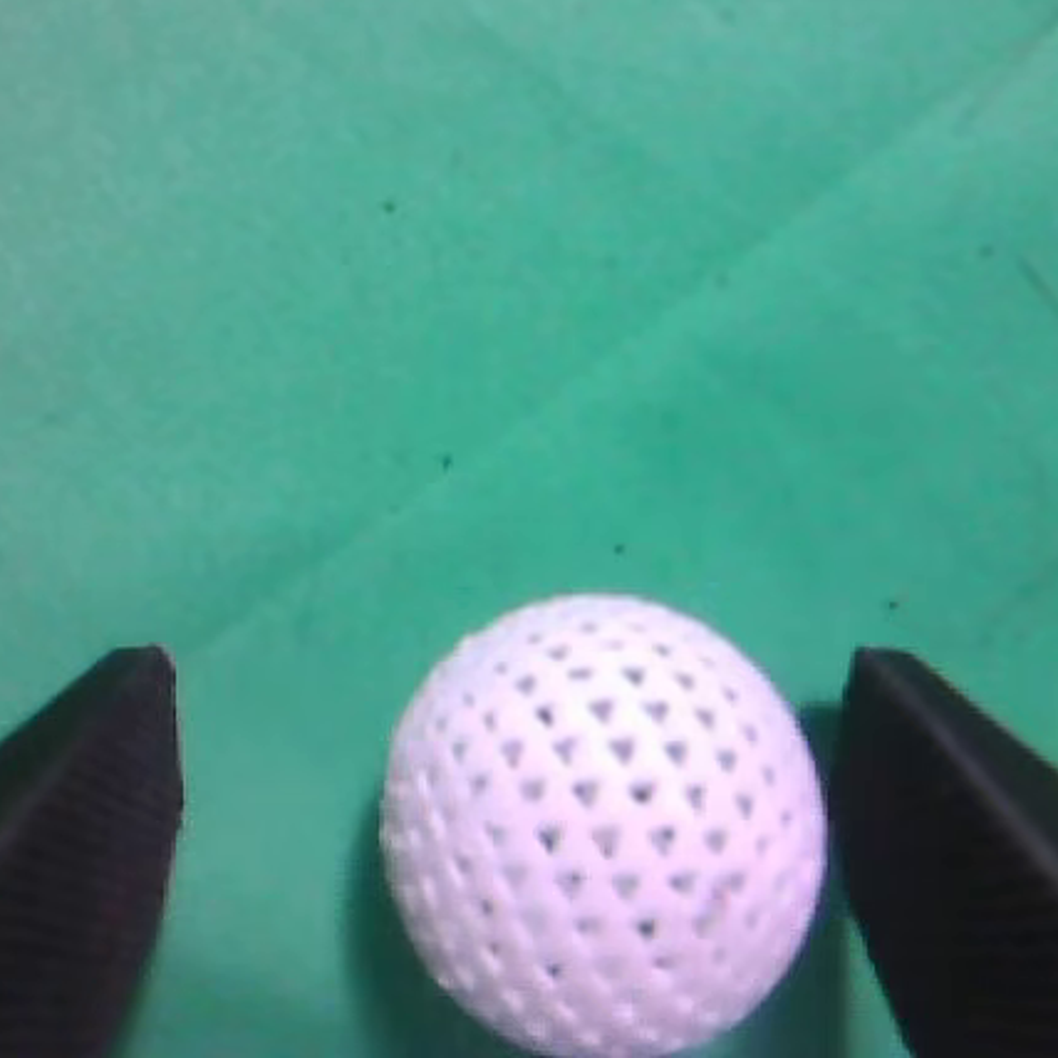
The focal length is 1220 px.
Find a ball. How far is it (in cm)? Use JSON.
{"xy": [603, 816], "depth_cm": 9.6}
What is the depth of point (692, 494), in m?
0.133
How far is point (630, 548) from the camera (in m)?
0.133
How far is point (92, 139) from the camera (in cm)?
13.1
